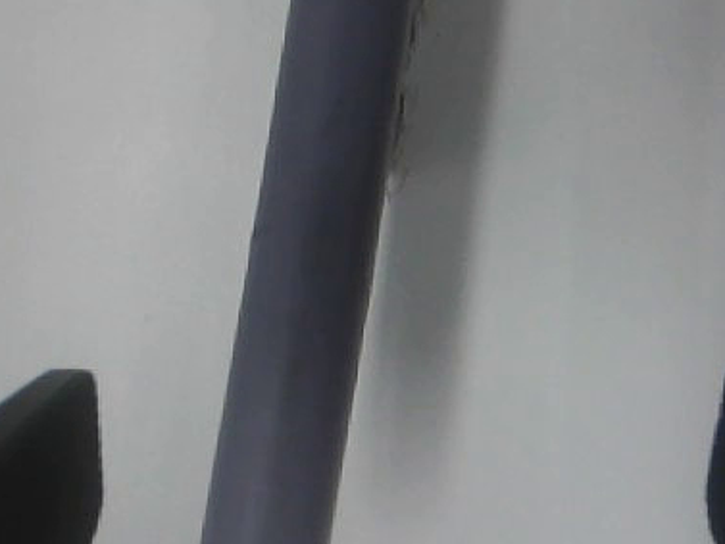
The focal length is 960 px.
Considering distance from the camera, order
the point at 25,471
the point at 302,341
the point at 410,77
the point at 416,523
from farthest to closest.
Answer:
the point at 416,523 → the point at 410,77 → the point at 302,341 → the point at 25,471

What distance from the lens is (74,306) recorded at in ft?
1.110

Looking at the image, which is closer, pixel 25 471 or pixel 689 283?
pixel 25 471

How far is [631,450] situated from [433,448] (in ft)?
0.224

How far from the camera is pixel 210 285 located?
0.334 metres

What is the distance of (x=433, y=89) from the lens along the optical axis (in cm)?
31.8

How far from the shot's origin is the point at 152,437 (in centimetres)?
34.5

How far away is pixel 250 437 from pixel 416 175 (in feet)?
0.465

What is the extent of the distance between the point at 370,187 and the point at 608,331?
0.511ft

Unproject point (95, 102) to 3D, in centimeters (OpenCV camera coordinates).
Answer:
(-9.0, -5.7, 32.6)

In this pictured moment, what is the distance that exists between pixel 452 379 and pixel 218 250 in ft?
0.302

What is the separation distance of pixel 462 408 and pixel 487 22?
0.132 m

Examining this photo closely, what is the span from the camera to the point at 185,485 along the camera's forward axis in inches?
13.69

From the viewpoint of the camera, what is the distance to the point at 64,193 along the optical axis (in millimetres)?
332

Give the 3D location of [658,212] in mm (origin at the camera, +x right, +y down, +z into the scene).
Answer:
(100, -20, 321)

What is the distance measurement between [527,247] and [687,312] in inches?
2.31

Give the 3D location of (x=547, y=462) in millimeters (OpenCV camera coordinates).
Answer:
(64, 66, 339)

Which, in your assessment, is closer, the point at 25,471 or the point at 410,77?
the point at 25,471

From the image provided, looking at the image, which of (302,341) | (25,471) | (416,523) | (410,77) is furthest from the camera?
(416,523)

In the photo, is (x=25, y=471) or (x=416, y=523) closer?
(x=25, y=471)

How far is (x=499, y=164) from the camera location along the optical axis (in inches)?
12.65

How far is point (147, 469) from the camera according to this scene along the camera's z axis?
348mm

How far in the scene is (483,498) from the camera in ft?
1.123
